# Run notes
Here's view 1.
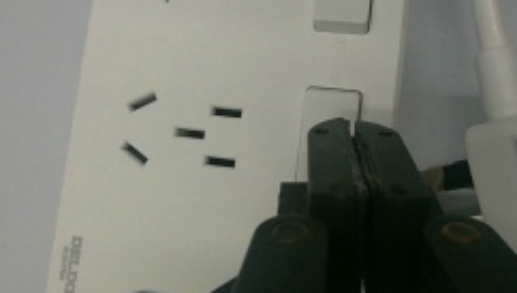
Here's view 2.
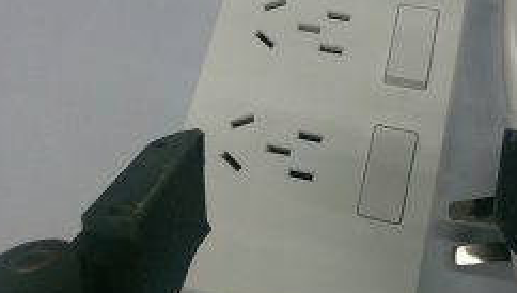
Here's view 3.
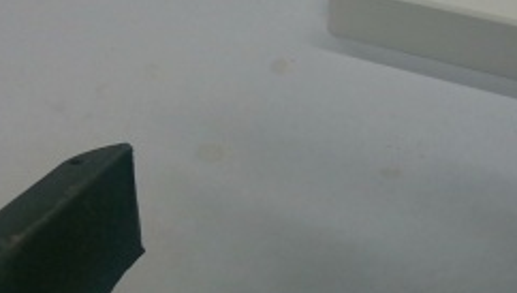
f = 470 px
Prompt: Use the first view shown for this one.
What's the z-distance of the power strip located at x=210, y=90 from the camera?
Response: 12.1 cm

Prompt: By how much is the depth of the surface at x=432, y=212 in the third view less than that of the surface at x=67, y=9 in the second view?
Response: 7.8 cm

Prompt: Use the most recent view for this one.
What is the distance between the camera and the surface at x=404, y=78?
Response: 16.1 cm

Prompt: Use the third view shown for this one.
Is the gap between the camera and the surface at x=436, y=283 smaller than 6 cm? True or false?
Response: false

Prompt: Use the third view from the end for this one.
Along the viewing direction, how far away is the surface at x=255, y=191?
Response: 11.6 cm

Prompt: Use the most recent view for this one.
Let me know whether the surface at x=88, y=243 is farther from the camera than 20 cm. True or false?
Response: false

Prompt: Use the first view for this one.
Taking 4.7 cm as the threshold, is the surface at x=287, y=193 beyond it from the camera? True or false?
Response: true

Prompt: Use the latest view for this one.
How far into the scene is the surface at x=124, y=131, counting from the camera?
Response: 16.5 cm

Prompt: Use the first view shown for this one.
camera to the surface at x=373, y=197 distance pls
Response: 7.2 cm

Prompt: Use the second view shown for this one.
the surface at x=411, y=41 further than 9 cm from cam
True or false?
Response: true

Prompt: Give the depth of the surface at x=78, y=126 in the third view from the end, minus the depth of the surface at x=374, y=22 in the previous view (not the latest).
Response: -2.5 cm

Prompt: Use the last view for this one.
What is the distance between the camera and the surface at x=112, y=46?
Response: 18.8 cm

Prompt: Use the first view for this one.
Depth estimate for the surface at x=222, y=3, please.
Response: 12.2 cm

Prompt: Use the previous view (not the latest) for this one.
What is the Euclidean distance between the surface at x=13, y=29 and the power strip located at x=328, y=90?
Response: 14.7 cm

